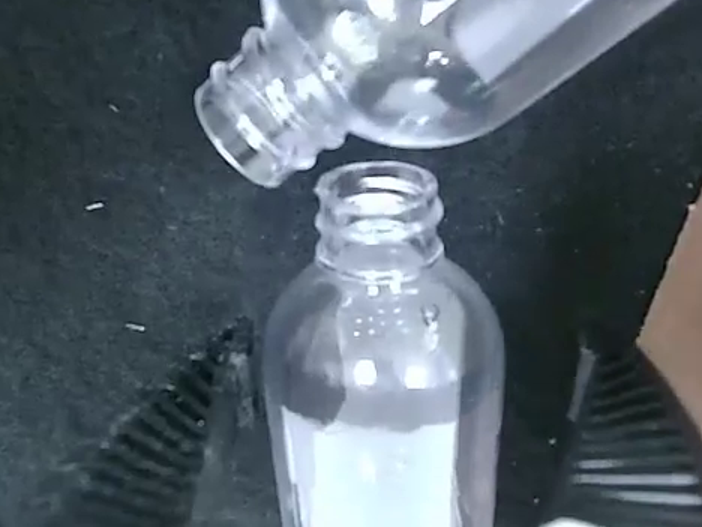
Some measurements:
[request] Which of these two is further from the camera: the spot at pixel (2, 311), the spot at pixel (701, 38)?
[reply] I think the spot at pixel (2, 311).
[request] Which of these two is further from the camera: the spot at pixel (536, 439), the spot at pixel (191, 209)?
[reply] I think the spot at pixel (536, 439).
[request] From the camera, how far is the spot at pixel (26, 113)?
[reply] Estimated at 12.2 cm.
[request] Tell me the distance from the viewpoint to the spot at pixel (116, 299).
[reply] I'd estimate 14.0 cm.
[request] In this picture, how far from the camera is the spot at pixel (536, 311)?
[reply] I'd estimate 13.9 cm.
